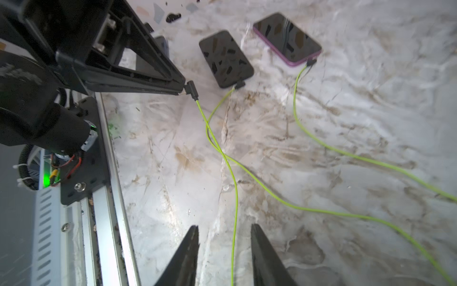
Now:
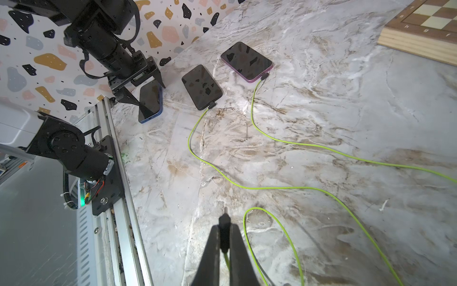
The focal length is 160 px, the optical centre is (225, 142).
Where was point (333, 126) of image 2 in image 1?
[403, 144]
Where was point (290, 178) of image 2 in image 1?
[348, 202]
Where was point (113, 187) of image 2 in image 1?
[95, 169]
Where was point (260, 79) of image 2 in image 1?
[305, 64]
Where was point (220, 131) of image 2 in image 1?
[249, 121]
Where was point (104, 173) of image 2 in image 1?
[82, 147]
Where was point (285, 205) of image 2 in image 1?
[341, 237]
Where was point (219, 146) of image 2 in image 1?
[248, 141]
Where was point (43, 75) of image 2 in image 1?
out of view
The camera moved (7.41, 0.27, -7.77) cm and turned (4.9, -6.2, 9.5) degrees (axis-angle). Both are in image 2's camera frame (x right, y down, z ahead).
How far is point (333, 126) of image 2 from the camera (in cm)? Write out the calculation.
Match in image 1: (403, 144)
Lens distortion: small
With the camera's turn undone = (403, 144) rotated by (-4.9, 6.2, -9.5) degrees = (445, 124)
Disparity in x = 445 − 333 = 112 px
Pixels from centre = 445 − 225 = 220 px
Depth = (focal length × move right − pixels from centre × move ahead) / disparity = (160 × 7.41 − 220 × (-7.77)) / 112 = (1185.6 − (-1709.4)) / 112 = 2895 / 112 = 25.8 cm
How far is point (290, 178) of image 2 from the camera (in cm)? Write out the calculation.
Match in image 1: (348, 202)
Lens distortion: small
With the camera's turn undone = (348, 202) rotated by (-4.9, 6.2, -9.5) degrees = (394, 199)
Disparity in x = 394 − 290 = 104 px
Pixels from centre = 394 − 225 = 169 px
Depth = (focal length × move right − pixels from centre × move ahead) / disparity = (160 × 7.41 − 169 × (-7.77)) / 104 = (1185.6 − (-1313.13)) / 104 = 2498.73 / 104 = 24.0 cm
